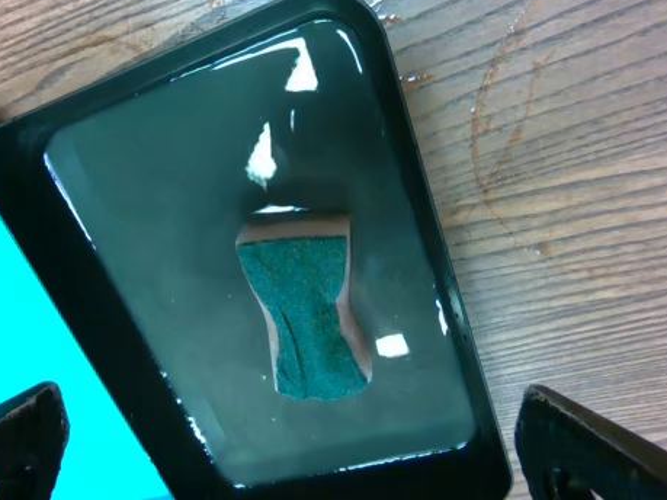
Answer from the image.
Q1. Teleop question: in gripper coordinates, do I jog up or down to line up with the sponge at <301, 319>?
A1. Go down.

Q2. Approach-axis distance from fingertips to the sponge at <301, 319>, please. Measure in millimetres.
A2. Roughly 124 mm ahead of the tips.

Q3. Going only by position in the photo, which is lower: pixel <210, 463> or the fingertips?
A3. Pixel <210, 463> is lower in the photo.

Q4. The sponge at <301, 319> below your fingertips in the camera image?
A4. No.

